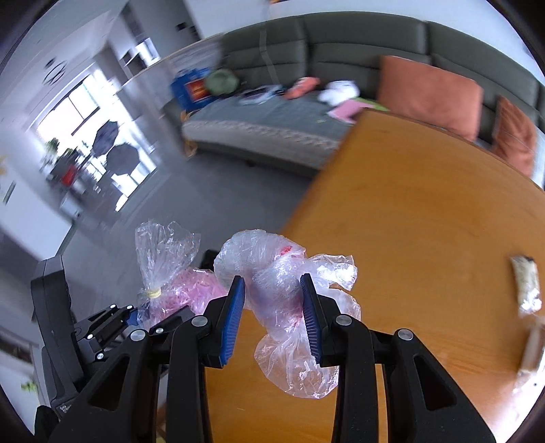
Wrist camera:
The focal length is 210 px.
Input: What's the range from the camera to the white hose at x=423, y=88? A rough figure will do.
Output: I can't find the white hose in this picture.
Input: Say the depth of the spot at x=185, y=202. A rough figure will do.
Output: Roughly 146 centimetres.
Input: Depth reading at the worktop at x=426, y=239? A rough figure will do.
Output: Approximately 22 centimetres.
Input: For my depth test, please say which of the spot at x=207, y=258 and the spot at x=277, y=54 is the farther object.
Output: The spot at x=277, y=54, it's more distant.
